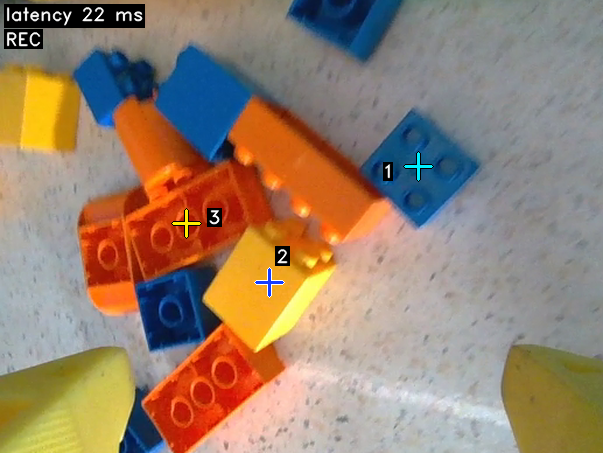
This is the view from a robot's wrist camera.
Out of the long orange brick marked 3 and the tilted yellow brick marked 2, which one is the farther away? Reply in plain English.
I'd go with the long orange brick.

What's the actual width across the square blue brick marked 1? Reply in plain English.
0.031m

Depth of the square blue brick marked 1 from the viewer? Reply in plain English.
0.162m.

